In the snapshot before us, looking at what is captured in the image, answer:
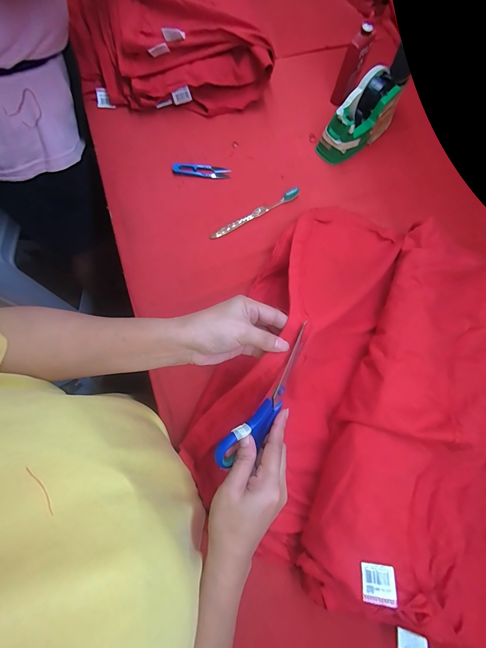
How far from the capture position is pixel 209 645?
23.3cm

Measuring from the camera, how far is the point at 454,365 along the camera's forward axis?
0.359 meters

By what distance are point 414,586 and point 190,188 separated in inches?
24.95

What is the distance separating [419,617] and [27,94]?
33.32 inches

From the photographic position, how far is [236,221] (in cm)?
47.3

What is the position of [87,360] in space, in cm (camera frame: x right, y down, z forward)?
(-15.8, 3.7, 27.1)

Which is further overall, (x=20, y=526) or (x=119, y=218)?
(x=119, y=218)

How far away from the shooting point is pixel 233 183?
0.495 metres

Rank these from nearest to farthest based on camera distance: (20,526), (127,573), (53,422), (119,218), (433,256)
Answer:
(20,526) → (127,573) → (53,422) → (433,256) → (119,218)

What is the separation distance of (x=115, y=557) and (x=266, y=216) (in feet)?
1.577

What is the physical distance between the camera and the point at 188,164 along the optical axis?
0.489 m

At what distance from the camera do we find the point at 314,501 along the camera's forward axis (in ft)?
1.153

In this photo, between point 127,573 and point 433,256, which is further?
point 433,256

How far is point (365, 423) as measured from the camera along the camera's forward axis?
0.339 metres

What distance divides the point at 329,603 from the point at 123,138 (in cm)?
77.2

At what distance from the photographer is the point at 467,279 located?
39.1cm

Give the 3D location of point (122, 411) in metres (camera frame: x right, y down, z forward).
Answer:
(-0.126, 0.092, 0.280)

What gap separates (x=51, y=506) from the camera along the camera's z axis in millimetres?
167

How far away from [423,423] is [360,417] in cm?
6.9

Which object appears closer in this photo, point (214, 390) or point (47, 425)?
point (47, 425)

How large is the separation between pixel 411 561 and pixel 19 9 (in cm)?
84.2

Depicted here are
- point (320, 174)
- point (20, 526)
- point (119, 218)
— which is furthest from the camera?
point (320, 174)

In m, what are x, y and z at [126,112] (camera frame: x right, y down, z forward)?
(-0.228, -0.412, 0.521)
